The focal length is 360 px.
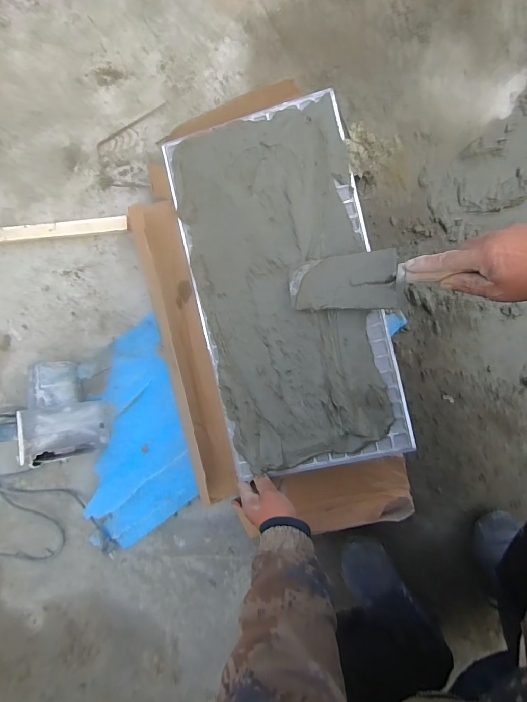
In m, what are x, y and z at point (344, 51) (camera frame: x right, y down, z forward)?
(0.162, -0.600, 0.719)

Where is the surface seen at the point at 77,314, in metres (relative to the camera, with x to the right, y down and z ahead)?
(-0.420, -0.082, 0.811)

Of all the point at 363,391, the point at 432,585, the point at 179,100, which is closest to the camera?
the point at 363,391

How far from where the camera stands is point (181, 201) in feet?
2.014

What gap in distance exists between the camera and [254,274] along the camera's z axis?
23.56 inches

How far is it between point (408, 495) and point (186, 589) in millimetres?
522

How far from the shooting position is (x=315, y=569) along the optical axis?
1.496 feet

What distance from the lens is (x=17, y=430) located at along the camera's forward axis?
26.60 inches

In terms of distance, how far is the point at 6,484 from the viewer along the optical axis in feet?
2.742

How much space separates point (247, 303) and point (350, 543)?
50.8cm

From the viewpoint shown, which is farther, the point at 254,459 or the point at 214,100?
the point at 214,100

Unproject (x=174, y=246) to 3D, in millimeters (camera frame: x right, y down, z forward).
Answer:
(-169, -199, 685)

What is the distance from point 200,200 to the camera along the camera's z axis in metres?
0.606

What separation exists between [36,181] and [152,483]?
0.720 metres

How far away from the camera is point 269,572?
17.87 inches

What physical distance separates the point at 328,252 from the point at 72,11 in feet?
2.651

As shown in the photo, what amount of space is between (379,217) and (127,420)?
2.182 ft

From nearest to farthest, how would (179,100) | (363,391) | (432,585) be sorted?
(363,391), (432,585), (179,100)

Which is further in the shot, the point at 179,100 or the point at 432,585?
the point at 179,100

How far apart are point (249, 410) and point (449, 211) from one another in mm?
539

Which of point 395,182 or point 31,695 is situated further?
point 31,695

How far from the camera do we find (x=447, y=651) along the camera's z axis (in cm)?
60.4

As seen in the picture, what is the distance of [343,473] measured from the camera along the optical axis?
2.379 ft
